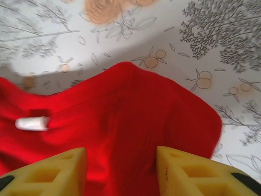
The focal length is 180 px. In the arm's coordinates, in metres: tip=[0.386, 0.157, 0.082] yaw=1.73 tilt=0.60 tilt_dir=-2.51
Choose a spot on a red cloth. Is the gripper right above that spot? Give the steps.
Red cloth: at (127, 110)
Going straight down, the gripper lands at: (127, 149)
Gap right in the picture ≈ -0.001 m
Gap up in the picture ≈ 0.023 m
Picture right, in the arm's axes = (cos(yaw), sin(yaw)) = (cos(1.73), sin(1.73)) = (-0.159, 0.987)
Picture up, in the arm's axes = (-sin(yaw), cos(yaw)) = (-0.987, -0.159)
Move = gap right · picture right + gap up · picture up = -0.001 · (-0.159, 0.987) + 0.023 · (-0.987, -0.159) = (-0.023, -0.005) m
Goal = tip + move = (0.386, 0.157) + (-0.023, -0.005) = (0.363, 0.152) m
Distance to move = √((-0.023)² + (-0.005)²) = 0.024 m
Lined up (within 0.02 m)? 0.024 ≥ 0.02, so no
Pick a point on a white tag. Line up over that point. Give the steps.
White tag: at (32, 123)
Going straight down, the gripper lands at: (127, 149)
Gap right in the picture ≈ -0.079 m
Gap up in the picture ≈ 0.013 m
Picture right, in the arm's axes = (cos(yaw), sin(yaw)) = (cos(1.73), sin(1.73)) = (-0.159, 0.987)
Picture up, in the arm's axes = (-sin(yaw), cos(yaw)) = (-0.987, -0.159)
Move = gap right · picture right + gap up · picture up = -0.079 · (-0.159, 0.987) + 0.013 · (-0.987, -0.159) = (0.000, -0.080) m
Goal = tip + move = (0.386, 0.157) + (0.000, -0.080) = (0.386, 0.077) m
Distance to move = √(0.000² + (-0.080)²) = 0.080 m
Lined up before the move (within 0.02 m)? 0.080 ≥ 0.02, so no
